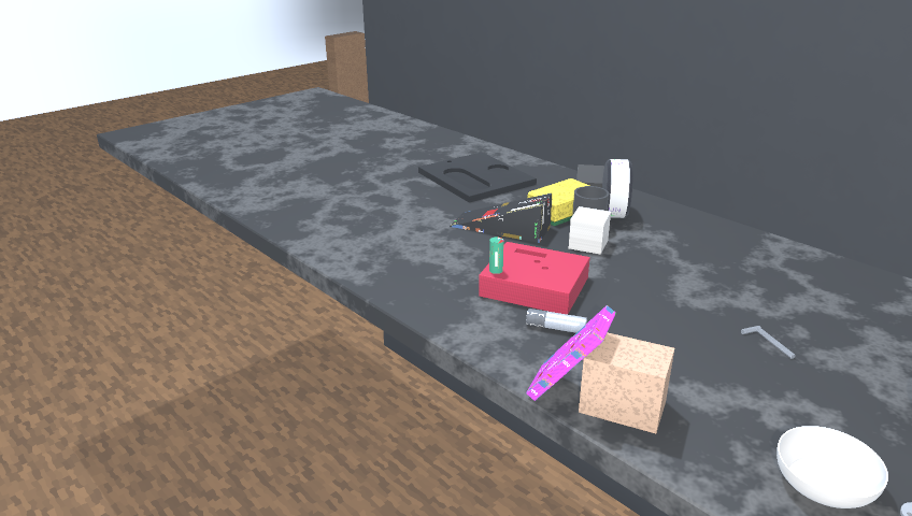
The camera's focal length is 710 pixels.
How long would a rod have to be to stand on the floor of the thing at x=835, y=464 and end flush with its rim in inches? Approximately 0.9 in
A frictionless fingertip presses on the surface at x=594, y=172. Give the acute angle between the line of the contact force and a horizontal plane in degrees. Approximately 90°
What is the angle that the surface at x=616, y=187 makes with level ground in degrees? Approximately 66°
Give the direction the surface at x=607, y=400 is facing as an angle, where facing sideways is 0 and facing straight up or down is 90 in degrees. Approximately 0°
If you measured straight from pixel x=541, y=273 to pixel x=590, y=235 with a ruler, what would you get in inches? Approximately 5.3 in
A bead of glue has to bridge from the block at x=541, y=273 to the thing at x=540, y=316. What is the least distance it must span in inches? Approximately 0.8 in
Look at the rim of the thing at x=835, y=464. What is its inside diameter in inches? Approximately 3.1 in
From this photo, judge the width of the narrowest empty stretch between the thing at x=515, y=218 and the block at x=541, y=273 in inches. Approximately 2.7 in
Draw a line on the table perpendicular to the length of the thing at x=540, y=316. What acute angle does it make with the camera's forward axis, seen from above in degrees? Approximately 18°
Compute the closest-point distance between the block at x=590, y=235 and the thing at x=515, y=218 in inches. Approximately 1.6 in
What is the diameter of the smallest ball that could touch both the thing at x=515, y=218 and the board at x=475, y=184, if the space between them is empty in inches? Approximately 1.5 in
